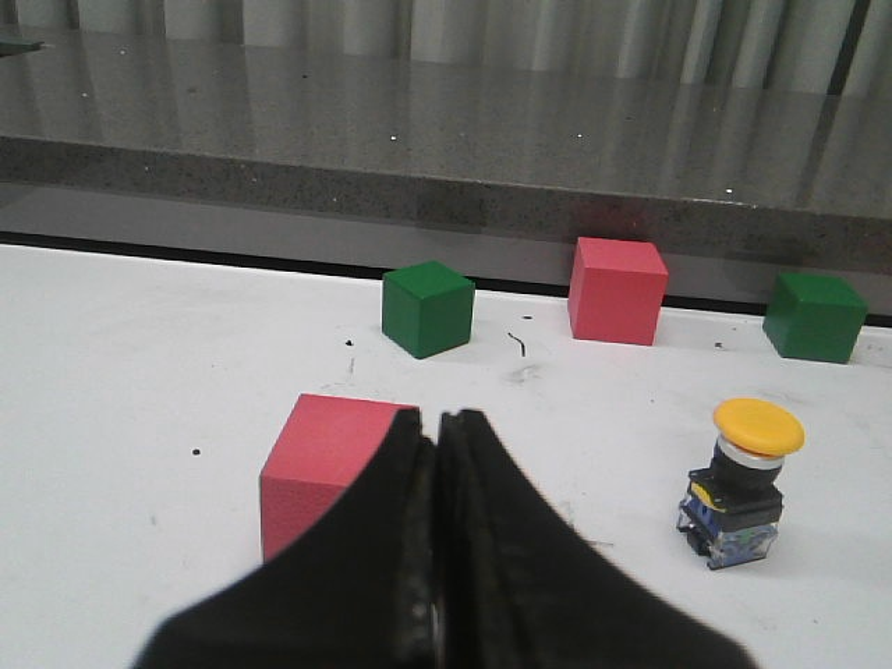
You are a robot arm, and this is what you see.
Query: Is the arm less likely to bump nearby things while moving the yellow cap at pixel (757, 425) than while moving the pink cube at pixel (620, 278)?
Result: yes
Query: If a robot planned a grasp for the yellow cap at pixel (757, 425) assuming it was the size of the pink cube at pixel (620, 278), would it underestimate or overestimate the object's width?
Result: overestimate
Query: If arms enter from the left and right edges of the photo and the nearer arm always does the grasp, should the right arm take the yellow cap at pixel (757, 425)?
Result: yes
Query: If this image were projected onto a thin translucent screen, which side of the pink cube at pixel (620, 278) would the yellow cap at pixel (757, 425) seem to be on, left or right, to someone standing behind the screen?
Result: left
